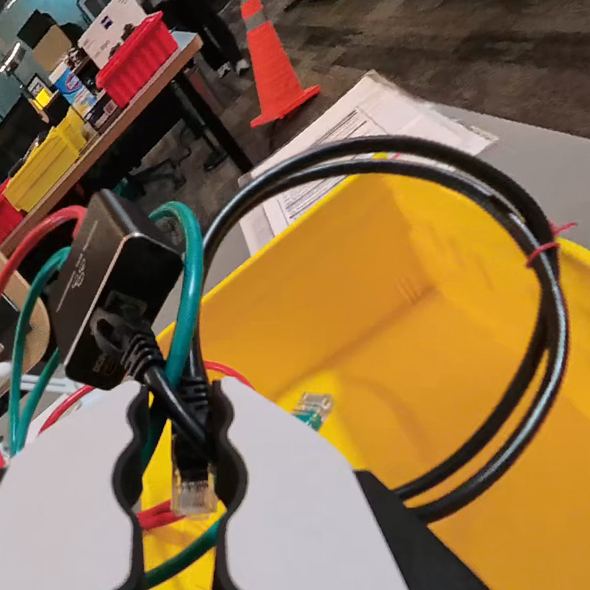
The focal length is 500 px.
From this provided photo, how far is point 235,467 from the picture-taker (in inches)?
3.69

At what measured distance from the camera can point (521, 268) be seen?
0.263 metres

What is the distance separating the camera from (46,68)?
4946 mm

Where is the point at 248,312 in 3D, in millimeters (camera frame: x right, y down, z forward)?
(-38, 16, 363)

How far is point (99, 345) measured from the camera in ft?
0.501

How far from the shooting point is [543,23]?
7.170 ft

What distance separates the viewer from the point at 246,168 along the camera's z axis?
2.141 metres

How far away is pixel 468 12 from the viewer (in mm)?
2640

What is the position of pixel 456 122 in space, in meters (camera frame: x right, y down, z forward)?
(0.130, -0.141, 0.544)

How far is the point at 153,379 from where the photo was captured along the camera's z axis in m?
0.124

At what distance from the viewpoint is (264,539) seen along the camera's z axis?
75 mm
